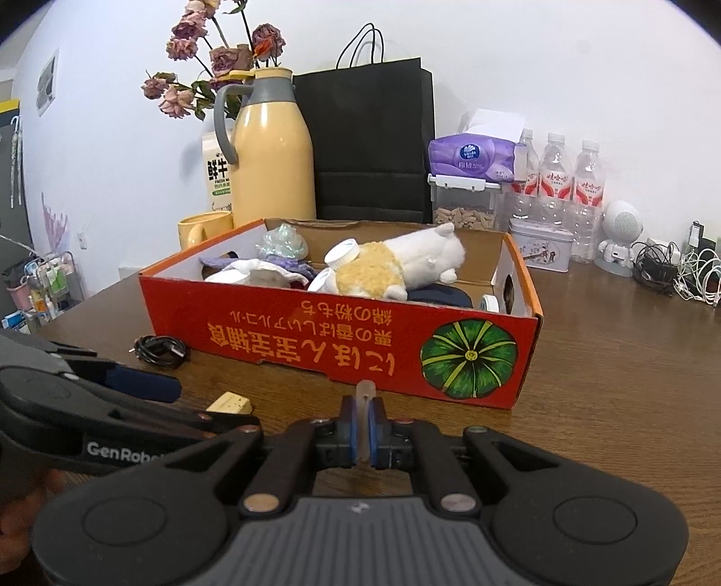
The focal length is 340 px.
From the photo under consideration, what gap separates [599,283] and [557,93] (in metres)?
0.351

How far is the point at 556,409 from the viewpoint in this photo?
0.664ft

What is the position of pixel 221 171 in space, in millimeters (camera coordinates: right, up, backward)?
(-268, 293, -553)

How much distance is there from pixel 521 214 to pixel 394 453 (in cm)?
55.4

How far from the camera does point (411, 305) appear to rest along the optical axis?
0.189 m

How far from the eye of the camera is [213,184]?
55.7 centimetres

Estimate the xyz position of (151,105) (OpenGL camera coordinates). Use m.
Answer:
(-0.662, 0.692, -0.728)

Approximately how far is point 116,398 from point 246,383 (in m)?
0.137

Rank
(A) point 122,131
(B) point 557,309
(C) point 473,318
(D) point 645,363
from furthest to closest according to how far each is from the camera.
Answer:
(A) point 122,131
(B) point 557,309
(D) point 645,363
(C) point 473,318

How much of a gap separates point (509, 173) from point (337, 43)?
45.8 cm

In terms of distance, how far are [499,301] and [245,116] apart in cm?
43.6

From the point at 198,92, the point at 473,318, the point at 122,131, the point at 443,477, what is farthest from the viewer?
the point at 122,131

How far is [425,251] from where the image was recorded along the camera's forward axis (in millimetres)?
273

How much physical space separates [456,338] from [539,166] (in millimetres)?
479

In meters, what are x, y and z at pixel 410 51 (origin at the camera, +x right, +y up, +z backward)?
(0.094, 0.522, -0.476)

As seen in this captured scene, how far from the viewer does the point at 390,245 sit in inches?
11.05

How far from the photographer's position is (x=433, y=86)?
0.498m

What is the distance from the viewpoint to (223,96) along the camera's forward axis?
14.18 inches

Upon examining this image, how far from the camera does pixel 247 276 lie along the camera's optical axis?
0.875 feet

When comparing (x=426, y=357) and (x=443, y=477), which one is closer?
(x=443, y=477)

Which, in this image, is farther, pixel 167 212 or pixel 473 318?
pixel 167 212

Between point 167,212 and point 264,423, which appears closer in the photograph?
point 264,423

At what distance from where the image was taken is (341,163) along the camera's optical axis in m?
0.538
